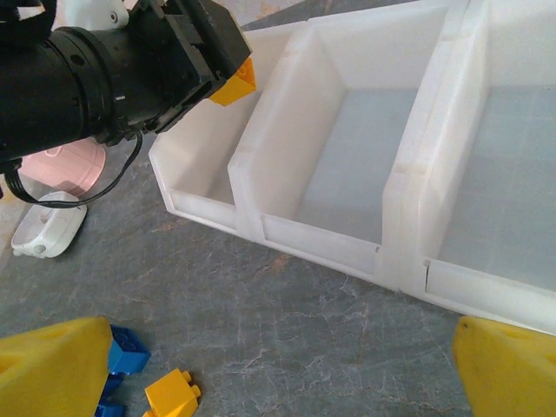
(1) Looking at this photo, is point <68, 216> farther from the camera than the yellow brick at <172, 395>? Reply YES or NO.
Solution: YES.
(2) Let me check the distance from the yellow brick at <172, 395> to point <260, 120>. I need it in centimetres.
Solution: Roughly 22.5 centimetres.
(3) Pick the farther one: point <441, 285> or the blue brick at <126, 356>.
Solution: The blue brick at <126, 356>.
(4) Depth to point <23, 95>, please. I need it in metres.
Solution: Roughly 0.151 metres.
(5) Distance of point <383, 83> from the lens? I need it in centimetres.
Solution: Roughly 29.9 centimetres.
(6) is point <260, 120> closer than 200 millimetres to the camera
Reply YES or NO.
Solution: NO.
